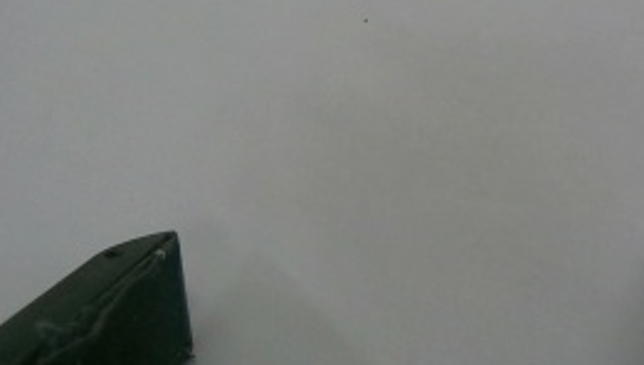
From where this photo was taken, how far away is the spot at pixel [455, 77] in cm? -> 13.5 cm
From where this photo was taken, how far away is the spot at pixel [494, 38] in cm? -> 13.9 cm
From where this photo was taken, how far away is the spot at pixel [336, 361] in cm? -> 10.9 cm
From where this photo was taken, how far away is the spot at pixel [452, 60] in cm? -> 13.7 cm
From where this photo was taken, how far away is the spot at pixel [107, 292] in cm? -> 7.4 cm
